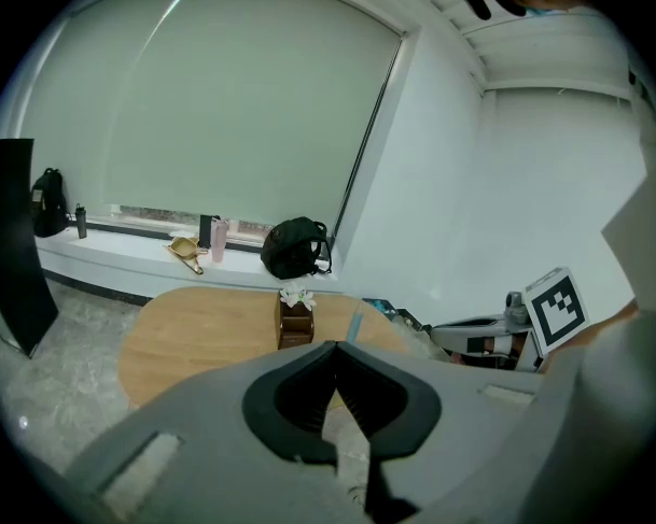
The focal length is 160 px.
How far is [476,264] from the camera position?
109.5 centimetres

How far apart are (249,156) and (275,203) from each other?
1.066ft

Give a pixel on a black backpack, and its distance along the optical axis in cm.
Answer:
(295, 249), 86.8 cm

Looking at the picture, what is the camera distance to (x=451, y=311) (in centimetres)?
123.4

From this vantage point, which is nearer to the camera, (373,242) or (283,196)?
(283,196)

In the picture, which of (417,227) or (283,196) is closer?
(283,196)

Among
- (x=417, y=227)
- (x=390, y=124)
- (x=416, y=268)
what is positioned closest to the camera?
(x=390, y=124)

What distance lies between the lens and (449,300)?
1.270 metres

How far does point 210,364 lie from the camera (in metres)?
0.319

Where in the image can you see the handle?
(351, 324)

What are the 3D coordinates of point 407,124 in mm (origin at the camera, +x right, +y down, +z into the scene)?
(503, -883, 792)

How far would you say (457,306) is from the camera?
3.938 ft

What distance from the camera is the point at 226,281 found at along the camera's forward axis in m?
0.845

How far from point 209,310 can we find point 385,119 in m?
1.372

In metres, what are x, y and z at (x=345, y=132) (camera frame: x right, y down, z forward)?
(0.110, -0.855, 0.909)

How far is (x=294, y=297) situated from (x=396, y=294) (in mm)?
1226

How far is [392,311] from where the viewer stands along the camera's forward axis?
1.157 meters

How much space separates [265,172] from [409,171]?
0.927 meters

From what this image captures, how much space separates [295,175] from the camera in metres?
0.942
